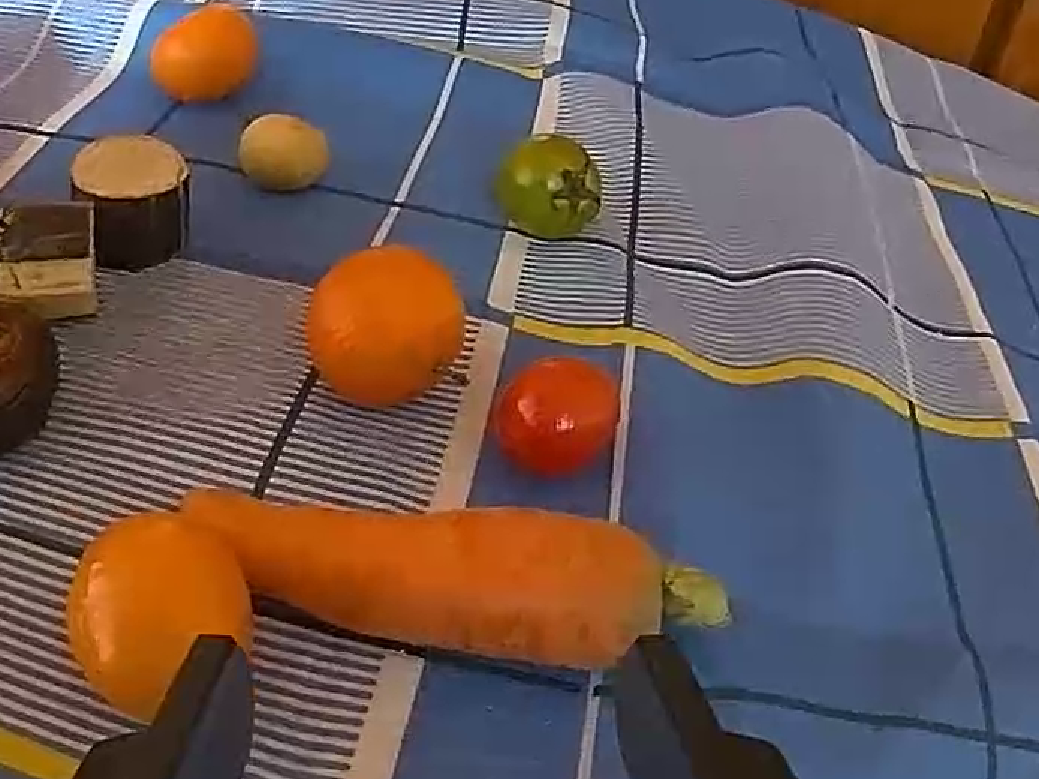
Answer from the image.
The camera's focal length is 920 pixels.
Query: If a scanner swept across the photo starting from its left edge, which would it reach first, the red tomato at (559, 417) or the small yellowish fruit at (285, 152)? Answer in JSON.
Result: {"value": "the small yellowish fruit"}
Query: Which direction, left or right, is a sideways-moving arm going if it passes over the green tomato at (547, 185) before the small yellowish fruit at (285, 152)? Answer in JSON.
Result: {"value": "left"}
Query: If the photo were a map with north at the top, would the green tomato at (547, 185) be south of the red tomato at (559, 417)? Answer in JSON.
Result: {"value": "no"}
